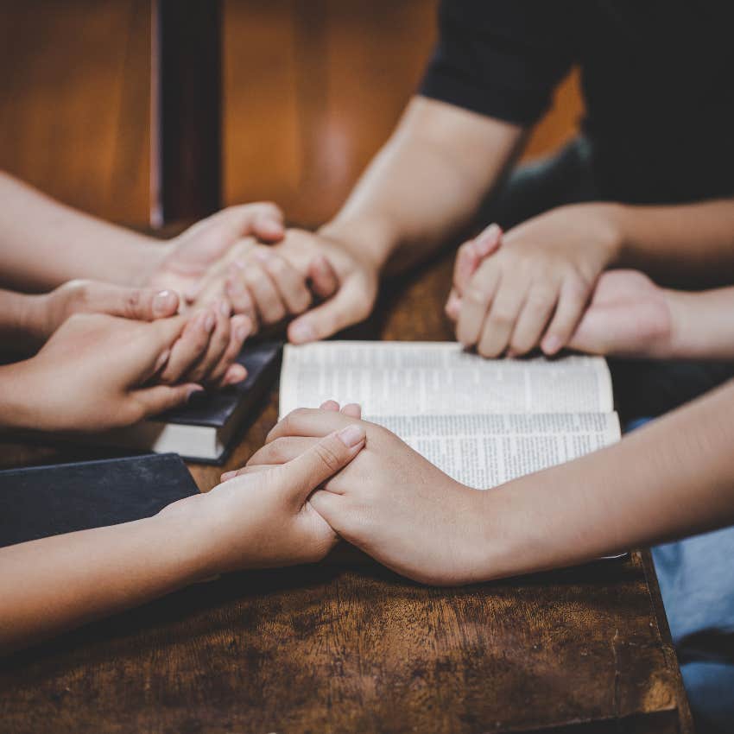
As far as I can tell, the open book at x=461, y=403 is 0.71 m from the camera.
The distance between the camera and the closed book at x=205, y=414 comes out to 0.70 m.
